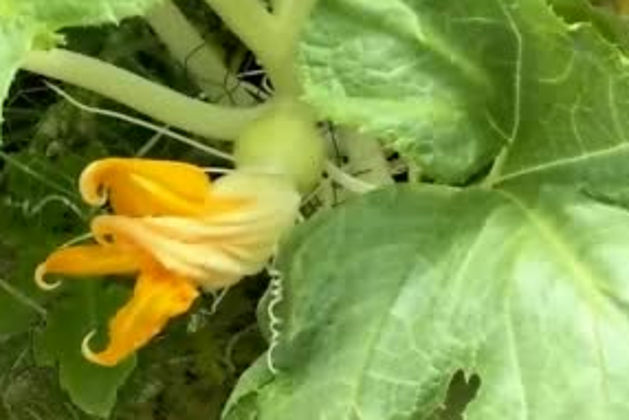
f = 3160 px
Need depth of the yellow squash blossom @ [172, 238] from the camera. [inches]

59.5

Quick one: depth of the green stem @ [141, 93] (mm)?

1619

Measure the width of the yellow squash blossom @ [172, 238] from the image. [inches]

2.8

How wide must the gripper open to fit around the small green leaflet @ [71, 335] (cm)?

5.5

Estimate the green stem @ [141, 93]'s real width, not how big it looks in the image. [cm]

1.7

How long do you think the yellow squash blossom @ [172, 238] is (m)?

0.129

